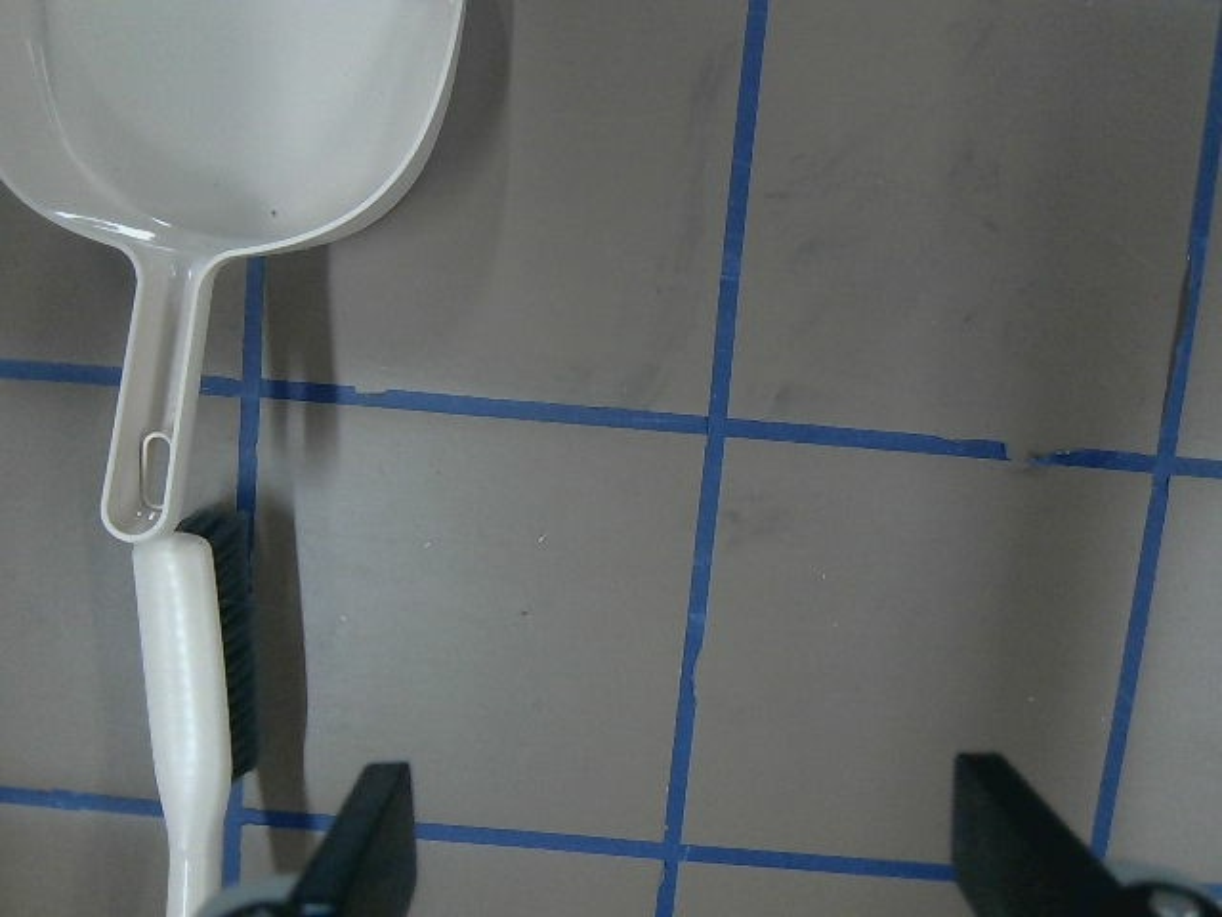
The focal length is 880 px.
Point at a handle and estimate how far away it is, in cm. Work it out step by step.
Position in the image: (159, 390)
Edges: (133, 542), (176, 257)
Apparent size = sqrt((176 - 133)^2 + (542 - 257)^2) = 288 px
Physical size: about 13.0 cm
Depth = focal length * physical size / apparent size = 880 * 13.0 / 288 = 39.7 cm
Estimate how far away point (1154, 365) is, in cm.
46.5
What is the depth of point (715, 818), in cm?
49.6
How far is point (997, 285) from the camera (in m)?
0.460
